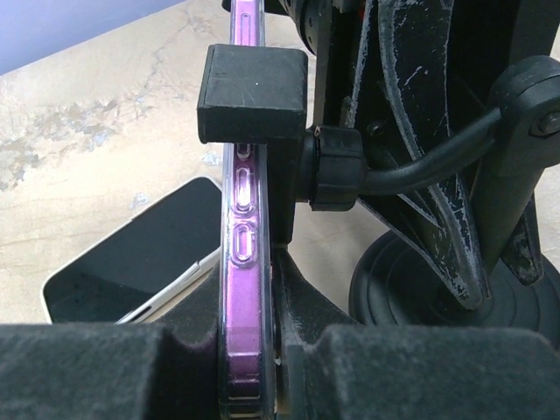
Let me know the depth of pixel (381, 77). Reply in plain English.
12.7 cm, roughly.
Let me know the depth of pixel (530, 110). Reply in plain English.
10.2 cm, roughly.
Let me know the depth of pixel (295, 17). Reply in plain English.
18.0 cm, roughly.
